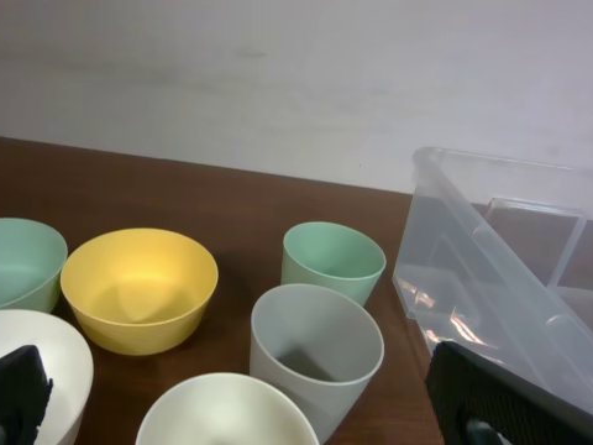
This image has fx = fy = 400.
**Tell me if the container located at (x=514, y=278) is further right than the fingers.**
yep

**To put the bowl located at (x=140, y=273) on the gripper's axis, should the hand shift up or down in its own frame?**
It's down.

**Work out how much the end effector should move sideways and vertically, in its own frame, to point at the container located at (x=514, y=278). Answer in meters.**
Shift 0.145m to the right and 0.047m down.

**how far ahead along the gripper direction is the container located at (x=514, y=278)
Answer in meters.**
Still 0.106m.

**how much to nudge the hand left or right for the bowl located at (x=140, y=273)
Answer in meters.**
It's 0.094m to the left.

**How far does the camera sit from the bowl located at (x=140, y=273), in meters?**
It's roughly 0.369m from the lens.

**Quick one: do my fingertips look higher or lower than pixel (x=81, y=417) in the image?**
The fingertips are higher in the image.

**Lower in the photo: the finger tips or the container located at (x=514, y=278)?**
In the photo, the finger tips appear lower than the container located at (x=514, y=278).

